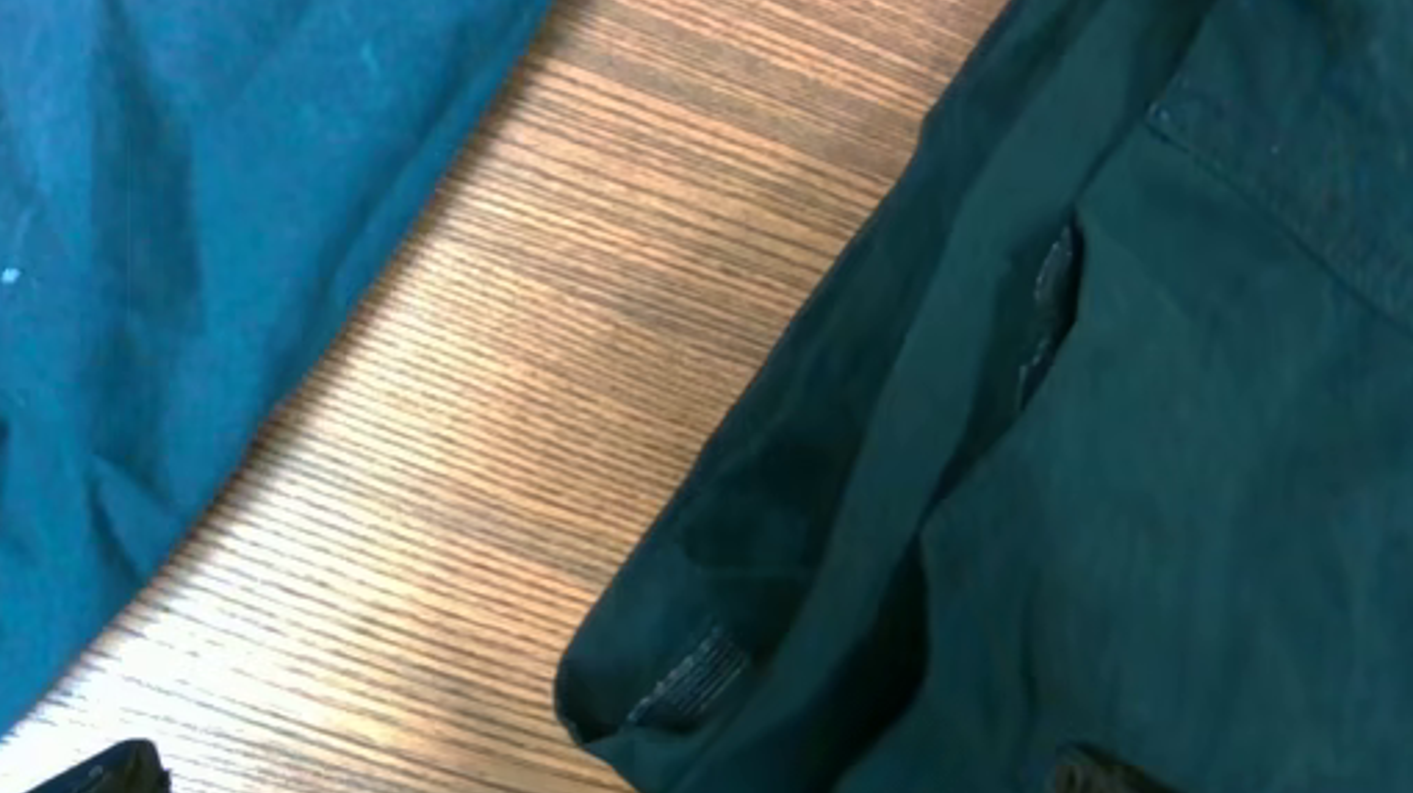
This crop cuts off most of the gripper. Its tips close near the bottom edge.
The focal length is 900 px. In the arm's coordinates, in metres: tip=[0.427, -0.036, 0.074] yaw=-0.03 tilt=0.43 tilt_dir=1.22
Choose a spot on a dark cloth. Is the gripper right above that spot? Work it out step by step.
Dark cloth: at (153, 148)
Spot straight below the gripper: (547, 618)
Error right in the image ≈ -0.064 m
Error up in the image ≈ 0.082 m
Image right, in the arm's axes = (cos(yaw), sin(yaw)) = (cos(-0.03), sin(-0.03)) = (1.000, -0.030)
Image up, in the arm's axes = (-sin(yaw), cos(yaw)) = (0.030, 1.000)
Move = error right * image right + error up * image up = -0.064 * (1.000, -0.030) + 0.082 * (0.030, 1.000) = (-0.062, 0.084) m
Goal = tip + move = (0.427, -0.036) + (-0.062, 0.084) = (0.365, 0.048) m
Distance to move = sqrt((-0.062)^2 + 0.084^2) = 0.104 m
Lined up (within 0.02 m)? 0.104 >= 0.02, so no
